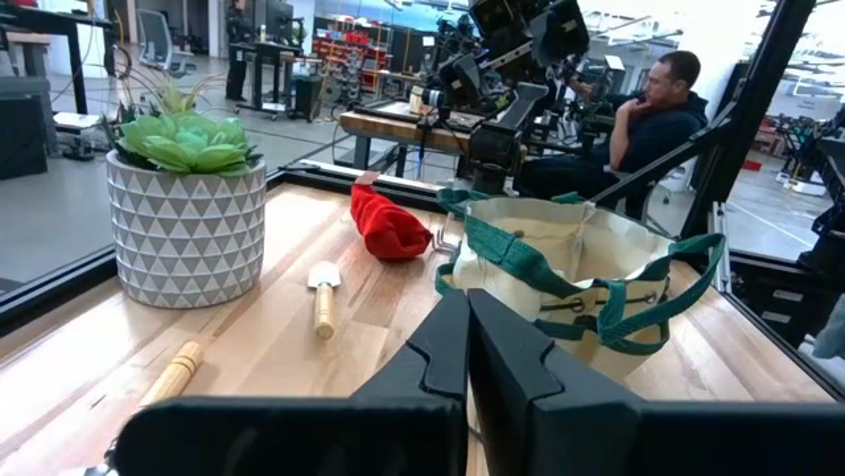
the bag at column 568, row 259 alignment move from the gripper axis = Right by 9.8 centimetres / down by 6.8 centimetres.
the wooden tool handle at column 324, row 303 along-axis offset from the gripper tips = 26.6 centimetres.
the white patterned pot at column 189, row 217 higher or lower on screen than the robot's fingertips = Higher.
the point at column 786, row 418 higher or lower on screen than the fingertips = Lower.
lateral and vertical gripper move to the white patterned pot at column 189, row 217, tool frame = Left by 21.2 centimetres / down by 4.9 centimetres.
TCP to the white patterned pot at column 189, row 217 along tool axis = 24.9 centimetres.
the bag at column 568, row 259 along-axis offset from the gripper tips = 20.5 centimetres.
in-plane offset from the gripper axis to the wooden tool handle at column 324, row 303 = Left by 10.7 centimetres / down by 13.9 centimetres.
